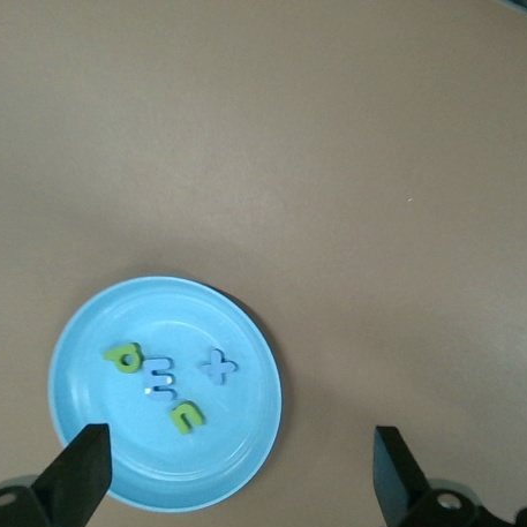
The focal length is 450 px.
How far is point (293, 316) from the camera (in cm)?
37.5
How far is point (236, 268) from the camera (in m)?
0.378
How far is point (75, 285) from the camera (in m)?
0.394
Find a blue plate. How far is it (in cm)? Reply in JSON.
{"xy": [172, 466], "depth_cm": 38.6}
